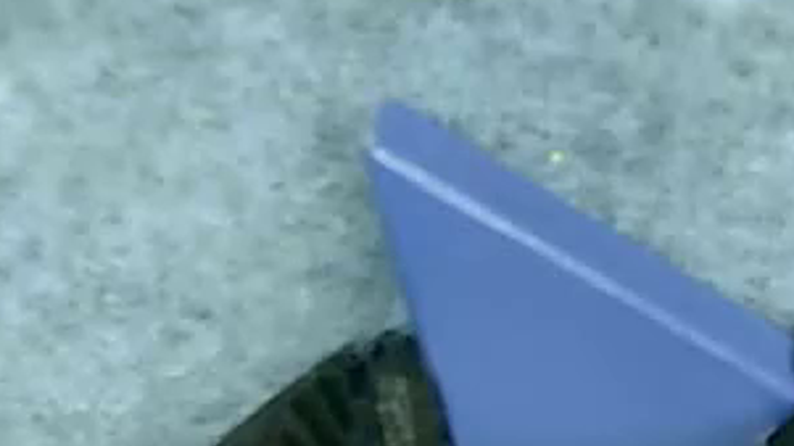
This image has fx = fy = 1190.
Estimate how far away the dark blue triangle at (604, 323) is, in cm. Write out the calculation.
Actual span ~ 2.6 cm
Edge pixels: (435, 375), (712, 291)
Span in the image = sqrt((712 - 435)**2 + (375 - 291)**2) = 289 px
Distance from the camera = focal length * actual span / span in the image = 1190 * 2.6 / 289 = 10.7 cm
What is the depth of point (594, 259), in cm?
10.1
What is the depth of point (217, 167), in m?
0.106
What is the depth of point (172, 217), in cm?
10.9
